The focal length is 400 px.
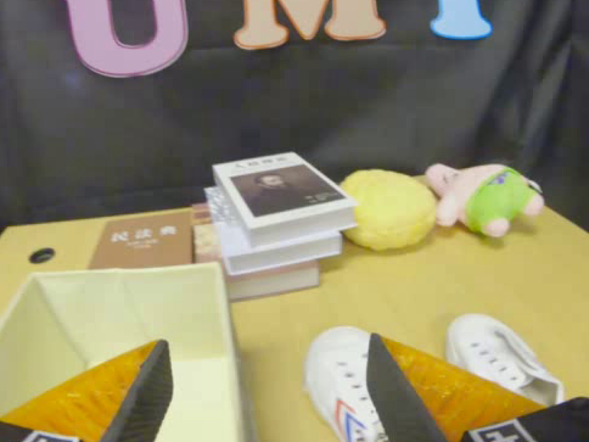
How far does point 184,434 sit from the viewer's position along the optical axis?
349 mm

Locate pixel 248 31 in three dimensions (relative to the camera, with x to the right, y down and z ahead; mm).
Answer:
(-89, -445, 728)

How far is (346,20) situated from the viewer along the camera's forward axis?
2.454ft

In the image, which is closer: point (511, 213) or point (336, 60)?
point (511, 213)

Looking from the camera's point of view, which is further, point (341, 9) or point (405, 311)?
point (341, 9)

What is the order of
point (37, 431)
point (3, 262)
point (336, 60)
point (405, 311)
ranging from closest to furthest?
point (37, 431) < point (405, 311) < point (3, 262) < point (336, 60)

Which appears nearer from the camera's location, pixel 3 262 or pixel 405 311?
pixel 405 311

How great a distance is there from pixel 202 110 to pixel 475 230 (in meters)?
0.61

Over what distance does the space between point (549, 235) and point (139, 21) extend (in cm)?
91.7

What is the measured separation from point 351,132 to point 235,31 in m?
0.37

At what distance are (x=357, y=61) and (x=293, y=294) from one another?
58.9 cm

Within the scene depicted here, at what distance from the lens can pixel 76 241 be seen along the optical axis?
71.0 centimetres

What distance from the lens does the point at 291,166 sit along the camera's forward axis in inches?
27.46

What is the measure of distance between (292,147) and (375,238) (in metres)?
0.38

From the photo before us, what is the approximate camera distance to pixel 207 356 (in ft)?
1.43

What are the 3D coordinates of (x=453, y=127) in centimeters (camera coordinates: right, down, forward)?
(40.3, -26.2, 92.3)

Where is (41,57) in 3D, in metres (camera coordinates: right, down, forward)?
(-0.538, -0.393, 0.661)

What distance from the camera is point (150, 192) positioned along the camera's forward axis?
88.7cm

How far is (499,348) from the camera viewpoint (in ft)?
1.20

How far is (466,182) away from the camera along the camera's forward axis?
653 millimetres

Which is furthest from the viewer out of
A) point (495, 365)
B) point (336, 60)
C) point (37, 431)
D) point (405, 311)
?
point (336, 60)

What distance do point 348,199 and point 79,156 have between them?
0.63m

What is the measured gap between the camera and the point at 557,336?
413 millimetres
